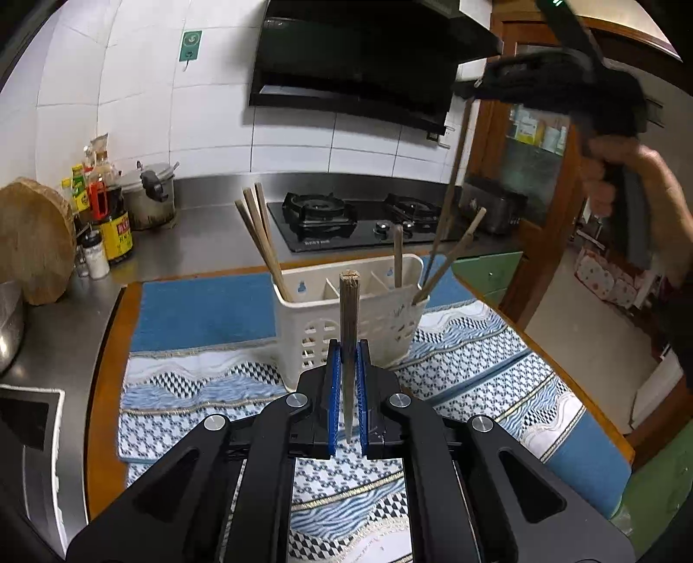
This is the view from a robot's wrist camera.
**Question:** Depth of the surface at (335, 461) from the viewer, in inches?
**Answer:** Somewhere near 9 inches.

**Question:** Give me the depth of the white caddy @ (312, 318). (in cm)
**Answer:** Close to 25 centimetres.

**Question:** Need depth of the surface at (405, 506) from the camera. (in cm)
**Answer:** Around 20 centimetres.

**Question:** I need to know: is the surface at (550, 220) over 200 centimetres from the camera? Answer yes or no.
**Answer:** No

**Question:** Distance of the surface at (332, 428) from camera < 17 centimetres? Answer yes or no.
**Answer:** Yes

